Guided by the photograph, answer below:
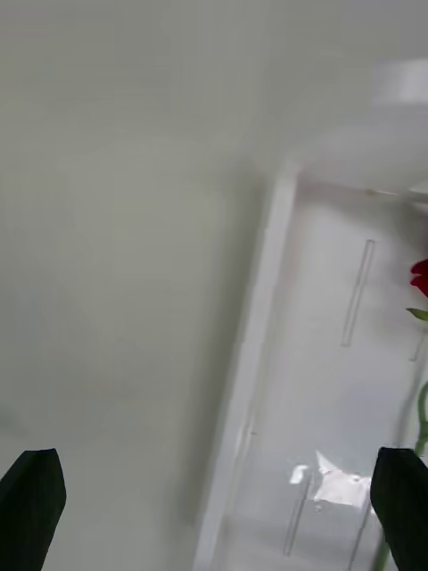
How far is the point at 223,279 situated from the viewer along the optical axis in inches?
10.11

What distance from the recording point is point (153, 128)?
24.7 cm

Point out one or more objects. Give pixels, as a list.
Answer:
- red bloom [421, 277]

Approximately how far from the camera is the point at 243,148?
0.242 metres

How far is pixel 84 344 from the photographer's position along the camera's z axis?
279 millimetres

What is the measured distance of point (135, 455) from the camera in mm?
288

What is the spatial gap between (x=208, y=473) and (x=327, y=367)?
0.427 ft

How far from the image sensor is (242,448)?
0.272m

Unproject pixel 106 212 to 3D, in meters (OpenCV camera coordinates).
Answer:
(-0.077, -0.055, 0.260)

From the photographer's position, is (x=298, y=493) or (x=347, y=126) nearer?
(x=347, y=126)

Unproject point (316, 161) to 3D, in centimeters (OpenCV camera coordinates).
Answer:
(7.2, -8.5, 23.7)

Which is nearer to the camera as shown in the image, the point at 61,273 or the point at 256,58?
the point at 256,58

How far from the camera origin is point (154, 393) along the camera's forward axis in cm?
27.7

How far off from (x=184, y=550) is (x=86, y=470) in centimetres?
10.8

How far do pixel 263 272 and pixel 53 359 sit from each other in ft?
0.601

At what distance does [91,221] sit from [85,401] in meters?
0.146

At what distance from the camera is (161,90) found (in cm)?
24.3
